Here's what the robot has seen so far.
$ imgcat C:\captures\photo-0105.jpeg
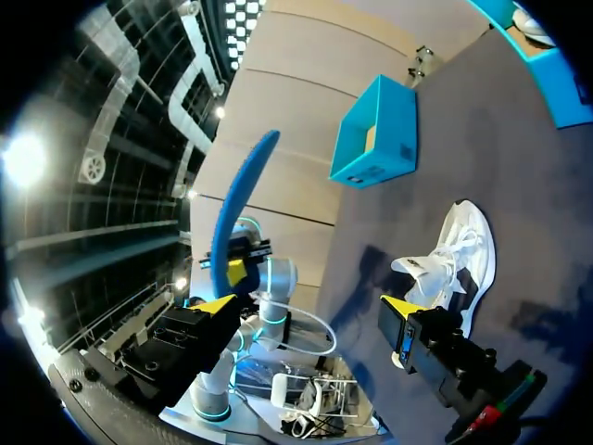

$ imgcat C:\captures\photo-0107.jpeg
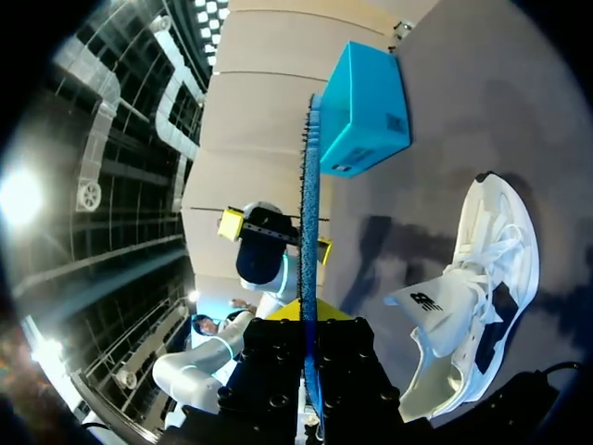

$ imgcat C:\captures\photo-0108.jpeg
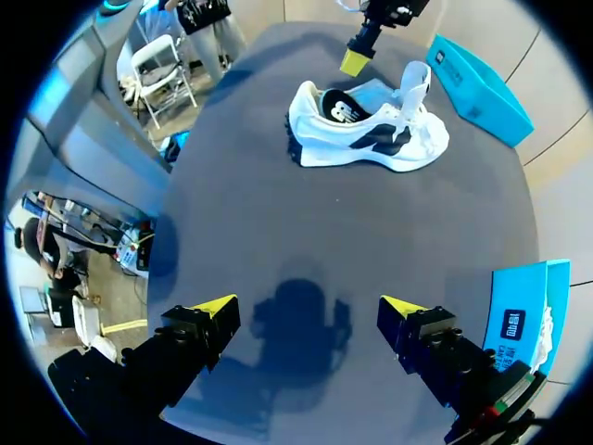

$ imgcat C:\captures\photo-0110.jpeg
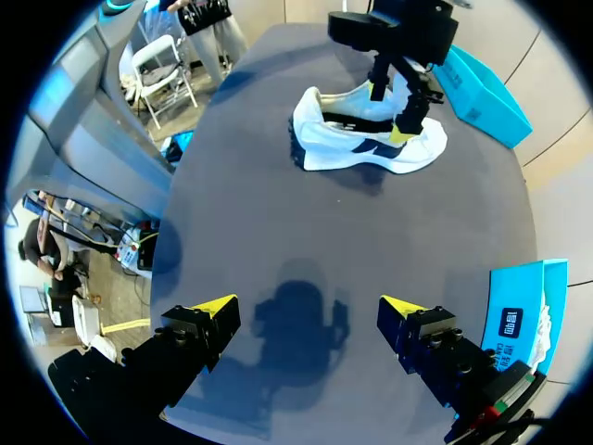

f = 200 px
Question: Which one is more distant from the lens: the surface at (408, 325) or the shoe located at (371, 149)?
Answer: The shoe located at (371, 149) is more distant.

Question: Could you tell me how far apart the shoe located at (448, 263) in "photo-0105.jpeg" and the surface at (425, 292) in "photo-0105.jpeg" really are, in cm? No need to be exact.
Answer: Estimated: 7 cm.

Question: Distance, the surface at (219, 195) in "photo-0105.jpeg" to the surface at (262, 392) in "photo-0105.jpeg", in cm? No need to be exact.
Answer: Straight line: 219 cm.

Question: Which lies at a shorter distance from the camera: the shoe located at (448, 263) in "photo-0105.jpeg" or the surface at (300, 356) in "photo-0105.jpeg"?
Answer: The shoe located at (448, 263) in "photo-0105.jpeg", it seems.

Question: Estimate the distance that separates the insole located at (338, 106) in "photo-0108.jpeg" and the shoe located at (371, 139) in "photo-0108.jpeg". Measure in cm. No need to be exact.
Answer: Roughly 6 cm.

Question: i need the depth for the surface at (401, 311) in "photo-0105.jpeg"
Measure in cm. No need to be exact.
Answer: The surface at (401, 311) in "photo-0105.jpeg" sits about 8 cm away.

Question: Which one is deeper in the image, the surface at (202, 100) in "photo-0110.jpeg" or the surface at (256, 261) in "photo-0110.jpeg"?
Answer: the surface at (202, 100) in "photo-0110.jpeg"

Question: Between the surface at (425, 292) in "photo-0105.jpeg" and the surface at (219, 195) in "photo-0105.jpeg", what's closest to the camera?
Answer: The nearer one is the surface at (425, 292) in "photo-0105.jpeg".

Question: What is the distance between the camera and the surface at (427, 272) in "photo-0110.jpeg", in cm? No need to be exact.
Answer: It's roughly 27 cm from the lens.

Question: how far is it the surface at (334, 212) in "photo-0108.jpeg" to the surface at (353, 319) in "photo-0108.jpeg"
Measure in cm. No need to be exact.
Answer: 15 cm or so.

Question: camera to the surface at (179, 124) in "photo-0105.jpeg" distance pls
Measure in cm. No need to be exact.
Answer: The depth is 393 cm.

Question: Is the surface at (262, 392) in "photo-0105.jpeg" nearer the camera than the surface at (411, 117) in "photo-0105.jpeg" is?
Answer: No.

